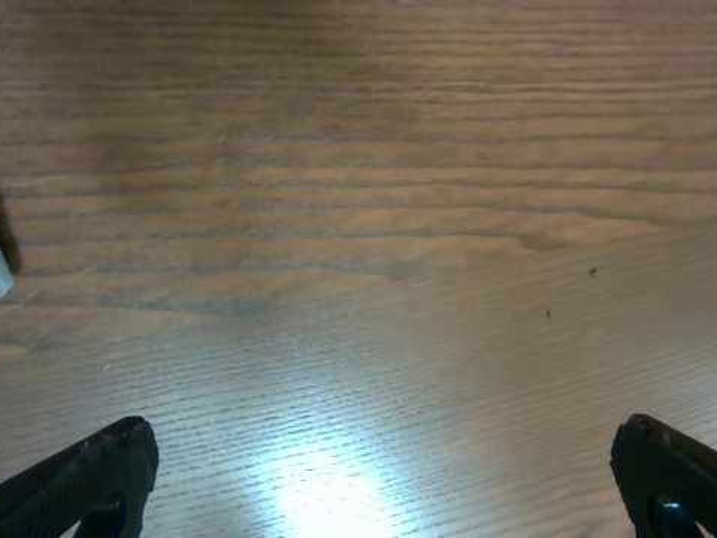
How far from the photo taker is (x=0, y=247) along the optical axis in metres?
0.207

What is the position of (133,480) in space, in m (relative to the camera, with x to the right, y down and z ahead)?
(-0.041, 0.038, 0.090)

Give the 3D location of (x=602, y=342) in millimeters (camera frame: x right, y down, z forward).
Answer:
(151, 46, 290)

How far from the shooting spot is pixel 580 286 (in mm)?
282

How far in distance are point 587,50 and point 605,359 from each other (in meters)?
0.185

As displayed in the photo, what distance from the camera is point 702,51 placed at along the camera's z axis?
291 mm

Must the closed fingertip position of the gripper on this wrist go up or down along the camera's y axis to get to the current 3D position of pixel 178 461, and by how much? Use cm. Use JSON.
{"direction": "down", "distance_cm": 5.7}

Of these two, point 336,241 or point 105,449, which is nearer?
point 105,449

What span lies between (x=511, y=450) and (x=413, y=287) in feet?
0.385

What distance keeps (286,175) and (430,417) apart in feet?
0.490

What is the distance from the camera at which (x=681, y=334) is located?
30.7 centimetres

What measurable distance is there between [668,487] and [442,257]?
0.187m

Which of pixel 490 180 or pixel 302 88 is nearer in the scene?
pixel 302 88

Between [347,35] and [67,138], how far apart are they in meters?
0.133

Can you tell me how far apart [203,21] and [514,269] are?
19.9cm

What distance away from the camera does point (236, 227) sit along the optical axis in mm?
230

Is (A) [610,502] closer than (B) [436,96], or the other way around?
(B) [436,96]

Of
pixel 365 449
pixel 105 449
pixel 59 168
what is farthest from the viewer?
pixel 365 449

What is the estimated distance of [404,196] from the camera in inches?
9.82

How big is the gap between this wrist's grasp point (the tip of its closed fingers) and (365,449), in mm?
172

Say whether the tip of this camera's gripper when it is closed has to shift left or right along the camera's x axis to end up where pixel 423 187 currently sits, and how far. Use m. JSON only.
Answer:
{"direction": "right", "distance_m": 0.029}

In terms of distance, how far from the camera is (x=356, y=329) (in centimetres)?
24.9

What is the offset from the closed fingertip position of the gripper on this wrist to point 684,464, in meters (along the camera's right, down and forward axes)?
(0.045, -0.004, -0.024)

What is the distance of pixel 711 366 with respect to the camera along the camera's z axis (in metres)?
0.316

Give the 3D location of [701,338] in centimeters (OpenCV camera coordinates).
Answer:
(23.1, 4.7, 31.1)

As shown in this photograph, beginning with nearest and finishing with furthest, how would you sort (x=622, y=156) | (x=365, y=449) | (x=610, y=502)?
(x=365, y=449) → (x=622, y=156) → (x=610, y=502)

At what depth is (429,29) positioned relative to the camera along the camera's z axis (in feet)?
0.805
